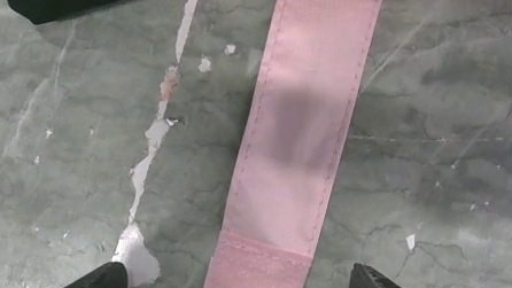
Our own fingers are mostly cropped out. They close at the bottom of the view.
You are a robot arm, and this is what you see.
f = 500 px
aligned with the pale pink strap located at (320, 33) within 0.035 m? Answer yes or no.
No.
How far in front of the tool tip does the pale pink strap located at (320, 33) sit along the tool axis, ignoring sideways offset (m)? Answer in a sentence.
The along-axis distance from the fingertips to the pale pink strap located at (320, 33) works out to 0.054 m.
